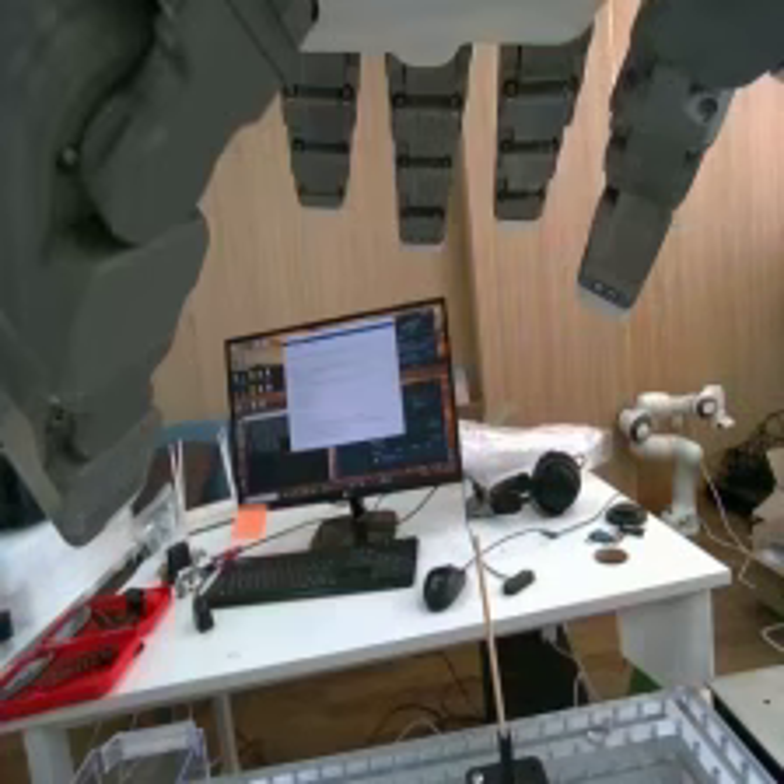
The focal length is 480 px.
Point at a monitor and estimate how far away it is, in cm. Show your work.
Pixel: (344, 404)
Edges: (233, 427), (452, 405)
Apparent span = √((452 - 233)² + (427 - 405)²) = 220 px
True span ≈ 52.5 cm
Depth = focal length × true span / apparent span = 480 × 52.5 / 220 = 114.5 cm
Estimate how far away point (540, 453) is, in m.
1.177
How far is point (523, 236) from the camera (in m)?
2.605
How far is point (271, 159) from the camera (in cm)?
270.6
